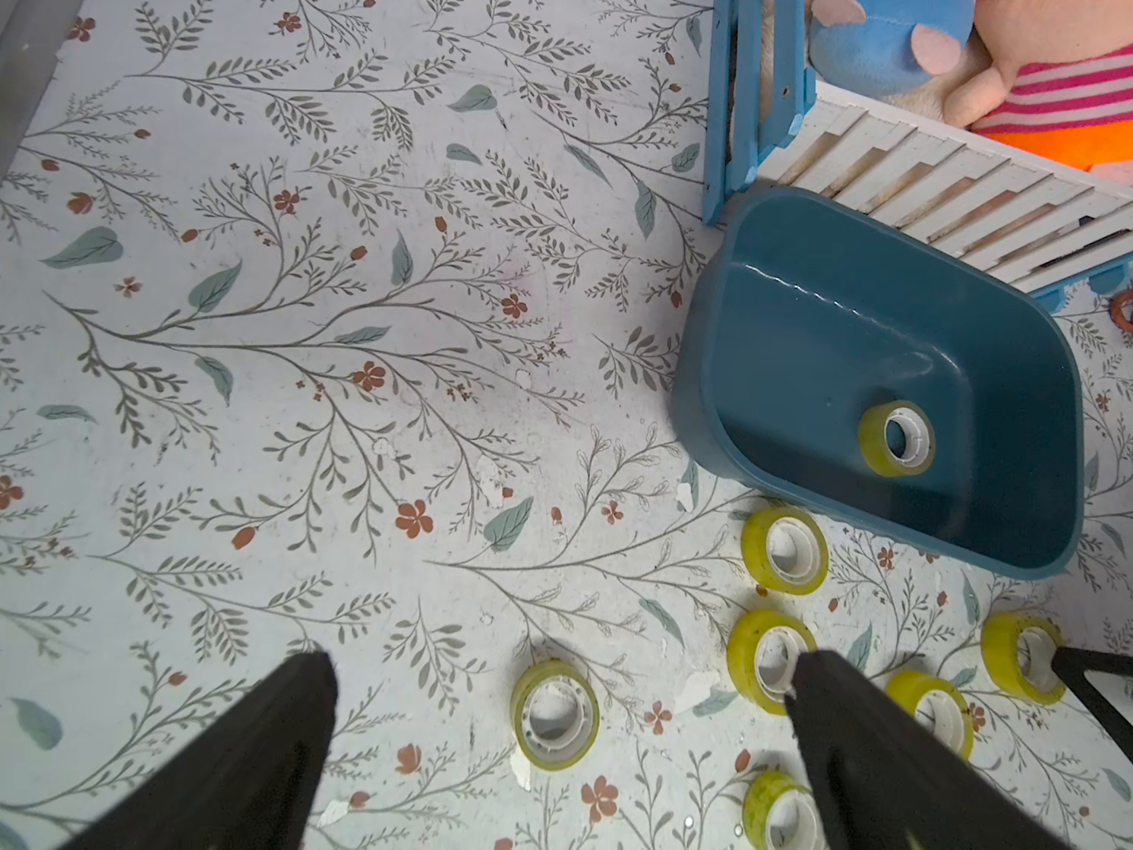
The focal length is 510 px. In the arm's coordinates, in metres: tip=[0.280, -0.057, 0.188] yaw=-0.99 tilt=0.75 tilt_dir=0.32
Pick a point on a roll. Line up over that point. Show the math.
Roll: at (553, 715)
Spot straight below the gripper: (497, 581)
Offset right in the picture ≈ 0.030 m
Offset up in the picture ≈ -0.062 m
Picture right, in the arm's axes = (cos(yaw), sin(yaw)) = (cos(-0.99), sin(-0.99)) = (0.549, -0.836)
Picture up, in the arm's axes = (-sin(yaw), cos(yaw)) = (0.836, 0.549)
Move = offset right * picture right + offset up * picture up = 0.030 * (0.549, -0.836) + (-0.062) * (0.836, 0.549) = (-0.035, -0.059) m
Target = tip + move = (0.280, -0.057) + (-0.035, -0.059) = (0.245, -0.116) m
Distance to move = sqrt((-0.035)^2 + (-0.059)^2) = 0.069 m
Lined up already (within 0.02 m)? 0.069 >= 0.02, so no
